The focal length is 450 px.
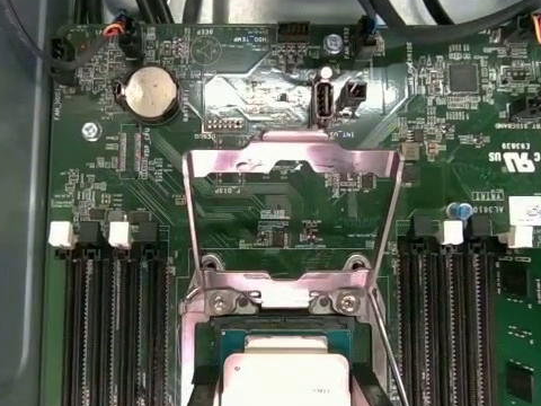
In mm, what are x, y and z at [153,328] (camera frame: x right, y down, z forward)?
(-43, 46, 165)

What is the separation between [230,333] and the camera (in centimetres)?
15.5

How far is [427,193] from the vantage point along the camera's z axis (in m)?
0.174

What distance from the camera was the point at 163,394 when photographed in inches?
6.42

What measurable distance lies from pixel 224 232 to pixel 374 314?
0.208 feet

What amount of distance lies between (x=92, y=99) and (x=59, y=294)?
76 millimetres

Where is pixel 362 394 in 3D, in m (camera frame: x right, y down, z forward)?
(0.027, 0.056, 0.133)

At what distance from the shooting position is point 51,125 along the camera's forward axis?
17.2 centimetres

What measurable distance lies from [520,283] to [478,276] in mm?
16

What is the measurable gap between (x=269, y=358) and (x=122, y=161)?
91 mm

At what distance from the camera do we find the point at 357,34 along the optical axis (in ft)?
0.553

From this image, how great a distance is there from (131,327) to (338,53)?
0.132 m

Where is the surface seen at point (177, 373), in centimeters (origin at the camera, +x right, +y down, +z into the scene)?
(-3.4, 6.3, 16.4)

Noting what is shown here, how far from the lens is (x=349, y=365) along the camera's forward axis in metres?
0.152

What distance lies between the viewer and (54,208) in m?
0.169

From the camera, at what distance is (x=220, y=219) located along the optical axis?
171 millimetres

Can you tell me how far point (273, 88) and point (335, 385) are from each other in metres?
0.111

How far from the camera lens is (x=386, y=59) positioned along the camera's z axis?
178 millimetres
